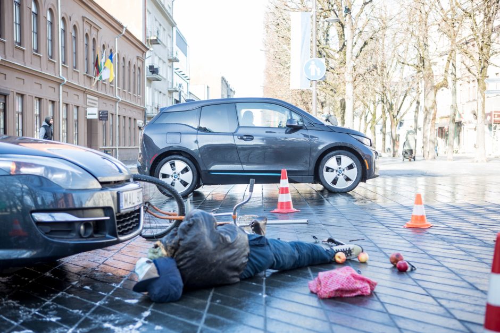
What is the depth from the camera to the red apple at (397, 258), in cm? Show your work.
Edges: (390, 262), (401, 254)
True span across the line of sight ≈ 11.4 cm
Apparent span = sqrt((401 - 390)^2 + (262 - 254)^2) = 14 px
Focal length ≈ 570 px
Depth = focal length * true span / apparent span = 570 * 11.4 / 14 = 464.1 cm
